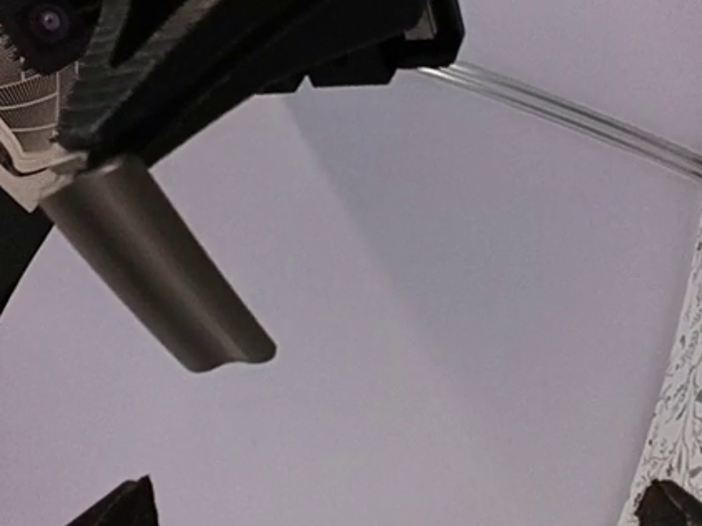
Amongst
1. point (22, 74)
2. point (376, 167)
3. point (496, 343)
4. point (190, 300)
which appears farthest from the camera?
point (22, 74)

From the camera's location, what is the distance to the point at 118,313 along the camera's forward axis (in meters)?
0.800

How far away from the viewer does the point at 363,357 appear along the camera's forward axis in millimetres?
751

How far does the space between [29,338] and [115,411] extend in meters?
0.199

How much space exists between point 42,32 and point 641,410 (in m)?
0.771

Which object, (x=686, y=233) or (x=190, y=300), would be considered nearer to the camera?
(x=190, y=300)

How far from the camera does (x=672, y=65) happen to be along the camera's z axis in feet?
2.203

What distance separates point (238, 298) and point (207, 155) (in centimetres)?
83.7

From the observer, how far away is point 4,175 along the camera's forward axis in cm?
197.6

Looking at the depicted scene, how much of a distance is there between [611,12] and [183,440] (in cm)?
81.6

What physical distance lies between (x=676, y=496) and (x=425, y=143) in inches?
32.33

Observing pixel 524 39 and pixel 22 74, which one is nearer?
pixel 524 39

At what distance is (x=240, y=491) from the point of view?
0.696 meters

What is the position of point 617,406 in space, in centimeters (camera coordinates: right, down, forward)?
(35.5, 19.8, 69.0)

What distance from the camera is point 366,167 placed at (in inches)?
33.87

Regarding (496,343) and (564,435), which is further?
(496,343)

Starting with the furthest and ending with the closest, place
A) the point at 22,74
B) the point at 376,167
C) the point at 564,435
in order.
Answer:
the point at 22,74 → the point at 376,167 → the point at 564,435

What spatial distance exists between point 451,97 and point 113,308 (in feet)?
2.071

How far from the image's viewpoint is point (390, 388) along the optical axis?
73.2 cm

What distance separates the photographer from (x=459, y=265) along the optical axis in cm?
78.8

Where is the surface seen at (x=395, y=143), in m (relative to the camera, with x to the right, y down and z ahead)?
(0.068, -0.185, 0.871)

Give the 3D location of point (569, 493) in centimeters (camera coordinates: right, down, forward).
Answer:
(27.6, 30.1, 65.5)

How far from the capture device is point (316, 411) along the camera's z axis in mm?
728
